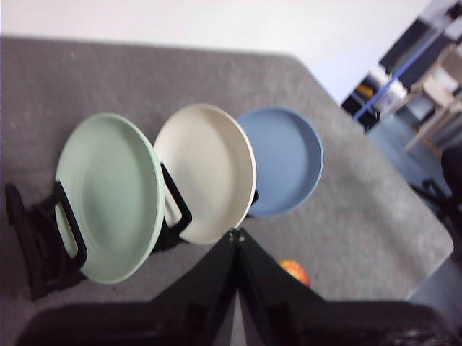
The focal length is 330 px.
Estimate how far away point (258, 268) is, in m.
0.10
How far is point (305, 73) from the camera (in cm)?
108.3
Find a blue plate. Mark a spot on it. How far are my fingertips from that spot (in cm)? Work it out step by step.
Where the fingertips would meet: at (236, 239), depth ≈ 13.3 cm
Blue plate: at (286, 143), depth ≈ 58.2 cm
Ahead = object depth − fingertip depth = 58.2 − 13.3 = 44.9 cm
Right of the fingertips ≈ 8.9 cm
Down from the fingertips ≈ -8.0 cm
Straight-line distance = √(ahead² + right² + down²) = √(44.9² + 8.9² + (-8.0)²) = 46.5 cm
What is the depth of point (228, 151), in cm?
46.3
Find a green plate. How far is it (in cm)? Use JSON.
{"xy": [110, 176], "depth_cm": 40.8}
